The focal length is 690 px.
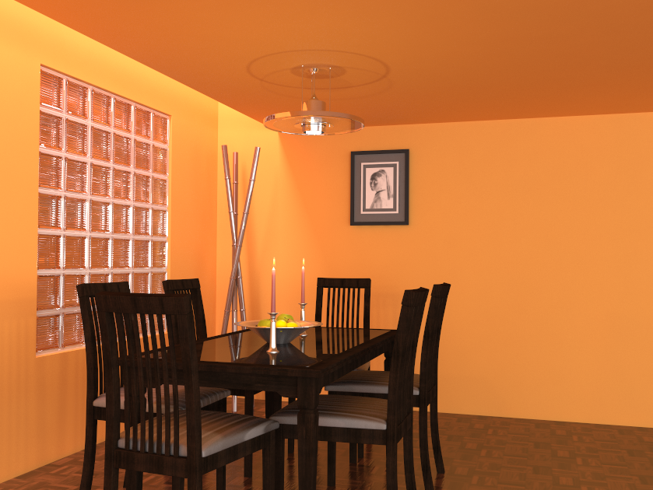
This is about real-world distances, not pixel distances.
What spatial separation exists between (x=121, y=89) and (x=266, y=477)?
223 centimetres

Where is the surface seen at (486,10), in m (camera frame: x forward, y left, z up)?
(2.27, -0.52, 0.77)

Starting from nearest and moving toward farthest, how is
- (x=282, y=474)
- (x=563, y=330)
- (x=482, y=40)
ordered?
(x=282, y=474) < (x=482, y=40) < (x=563, y=330)

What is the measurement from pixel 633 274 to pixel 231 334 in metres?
2.26

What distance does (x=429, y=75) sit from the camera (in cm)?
306

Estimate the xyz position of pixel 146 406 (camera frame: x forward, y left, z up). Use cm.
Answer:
(232, 60, -54)

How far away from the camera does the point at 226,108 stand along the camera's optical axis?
4.52 meters

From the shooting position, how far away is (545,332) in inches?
153

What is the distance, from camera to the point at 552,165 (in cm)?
390

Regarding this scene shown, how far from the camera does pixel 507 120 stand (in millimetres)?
3983

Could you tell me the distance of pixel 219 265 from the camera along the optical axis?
451 centimetres

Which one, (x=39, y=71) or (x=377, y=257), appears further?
(x=377, y=257)

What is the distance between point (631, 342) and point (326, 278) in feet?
5.62

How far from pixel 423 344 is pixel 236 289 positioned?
1782 mm

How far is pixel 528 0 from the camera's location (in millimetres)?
2177

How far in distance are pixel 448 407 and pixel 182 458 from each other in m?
2.55

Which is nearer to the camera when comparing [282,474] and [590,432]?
[282,474]

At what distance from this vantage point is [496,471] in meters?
2.91

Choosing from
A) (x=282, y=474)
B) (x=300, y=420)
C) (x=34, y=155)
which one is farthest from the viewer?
(x=34, y=155)

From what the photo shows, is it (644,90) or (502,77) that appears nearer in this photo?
(502,77)

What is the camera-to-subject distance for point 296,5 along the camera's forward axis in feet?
7.34

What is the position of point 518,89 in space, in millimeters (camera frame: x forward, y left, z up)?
(3301, -920, 743)

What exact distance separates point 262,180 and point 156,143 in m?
0.81
